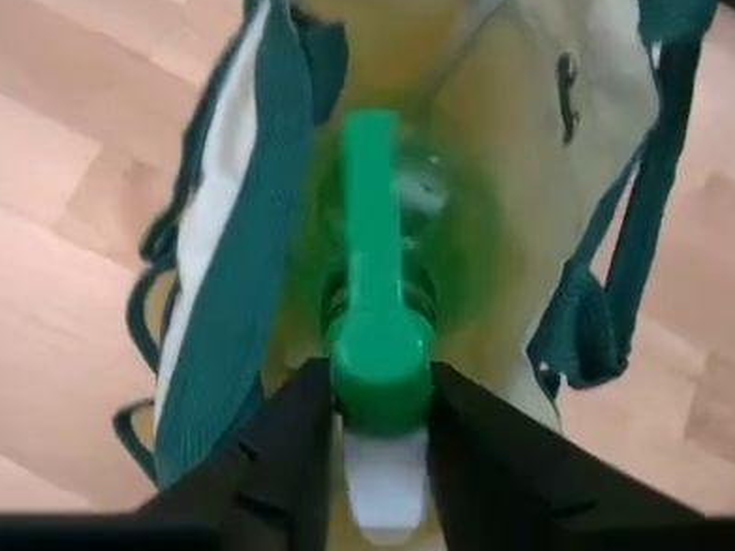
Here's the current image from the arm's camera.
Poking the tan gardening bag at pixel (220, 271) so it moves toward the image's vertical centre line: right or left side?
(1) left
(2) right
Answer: 1
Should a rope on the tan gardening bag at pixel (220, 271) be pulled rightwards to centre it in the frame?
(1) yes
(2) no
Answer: 1
